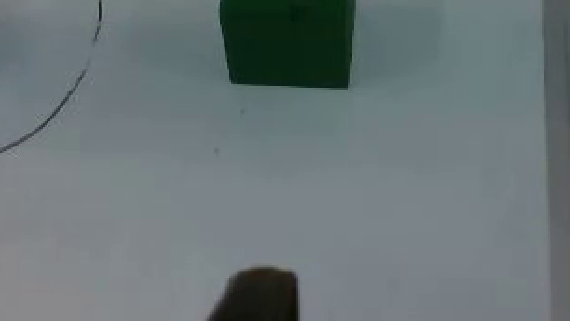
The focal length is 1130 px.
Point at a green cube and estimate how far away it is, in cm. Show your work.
Position in the image: (289, 4)
Endpoints: (220, 2), (354, 7)
Span in the image = √((354 - 220)² + (7 - 2)²) = 134 px
True span ≈ 5.1 cm
Distance = focal length × true span / span in the image = 1130 × 5.1 / 134 = 43.0 cm
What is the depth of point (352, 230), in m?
0.42
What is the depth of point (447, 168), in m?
0.44
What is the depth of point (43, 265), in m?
0.42
